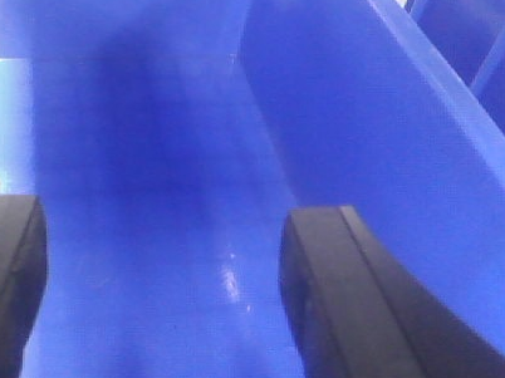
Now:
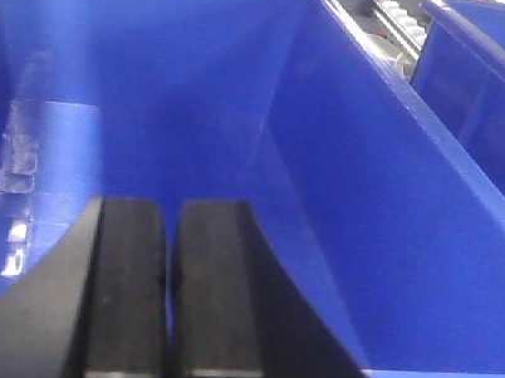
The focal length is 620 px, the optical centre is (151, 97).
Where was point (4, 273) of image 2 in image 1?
out of view
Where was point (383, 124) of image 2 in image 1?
[396, 97]
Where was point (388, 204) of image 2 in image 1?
[405, 207]
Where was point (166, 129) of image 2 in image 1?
[114, 83]
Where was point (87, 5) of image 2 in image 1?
out of view
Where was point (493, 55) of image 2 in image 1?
out of view
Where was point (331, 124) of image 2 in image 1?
[320, 79]
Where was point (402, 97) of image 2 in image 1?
[424, 62]
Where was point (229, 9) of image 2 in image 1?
out of view
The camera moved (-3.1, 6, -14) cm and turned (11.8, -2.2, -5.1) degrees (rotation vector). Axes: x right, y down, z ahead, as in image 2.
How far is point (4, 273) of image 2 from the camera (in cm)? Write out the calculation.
Match in image 1: out of view, so can't triangulate
Depth ≈ 45.6 cm
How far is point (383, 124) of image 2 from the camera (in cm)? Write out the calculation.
Match in image 1: (396, 97)
Lens distortion: small
Corrected for the turn = (396, 97) rotated by (-11.8, 2.2, 5.1) degrees = (424, 252)
Parallax in y = 252 - 124 = 128 px
Pixels from centre = 252 - 97 = 155 px
Depth = (focal length * move down - pixels from centre * move ahead) / parallax = (620 * 6 - 155 * (-14)) / 128 = (3720 - (-2170)) / 128 = 5890 / 128 = 46.0 cm
